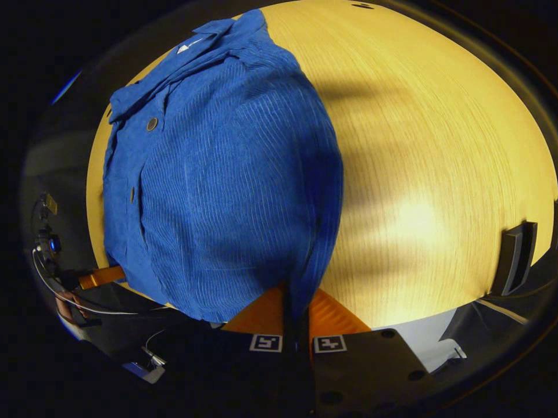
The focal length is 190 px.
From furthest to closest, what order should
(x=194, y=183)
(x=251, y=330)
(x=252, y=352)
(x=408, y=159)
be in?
(x=194, y=183), (x=408, y=159), (x=251, y=330), (x=252, y=352)

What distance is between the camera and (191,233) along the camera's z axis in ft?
0.535

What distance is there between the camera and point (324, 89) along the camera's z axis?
0.421 ft

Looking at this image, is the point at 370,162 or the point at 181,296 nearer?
the point at 370,162

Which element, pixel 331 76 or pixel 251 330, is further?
pixel 331 76

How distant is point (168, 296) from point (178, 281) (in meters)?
0.036

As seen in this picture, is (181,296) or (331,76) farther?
(181,296)

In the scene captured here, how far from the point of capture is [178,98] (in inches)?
7.07

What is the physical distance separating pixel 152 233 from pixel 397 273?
243mm

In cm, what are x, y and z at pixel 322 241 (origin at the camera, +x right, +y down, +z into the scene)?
(2.9, 2.4, 11.7)

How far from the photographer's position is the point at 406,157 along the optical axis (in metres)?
0.110

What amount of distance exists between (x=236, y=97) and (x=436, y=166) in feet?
0.596

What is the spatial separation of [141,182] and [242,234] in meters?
0.148

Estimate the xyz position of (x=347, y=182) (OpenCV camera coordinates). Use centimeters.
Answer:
(4.9, -2.2, 12.7)

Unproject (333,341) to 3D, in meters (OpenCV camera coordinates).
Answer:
(0.022, 0.064, 0.058)

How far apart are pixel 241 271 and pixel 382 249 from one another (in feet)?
0.376

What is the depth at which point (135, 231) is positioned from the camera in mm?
183

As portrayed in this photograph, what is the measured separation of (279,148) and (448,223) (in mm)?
146

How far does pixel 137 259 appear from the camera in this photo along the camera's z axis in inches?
7.78

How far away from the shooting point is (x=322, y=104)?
0.387 ft

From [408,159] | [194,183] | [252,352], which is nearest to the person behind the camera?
[252,352]

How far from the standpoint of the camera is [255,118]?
13.1 centimetres

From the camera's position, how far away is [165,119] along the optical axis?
0.184 metres
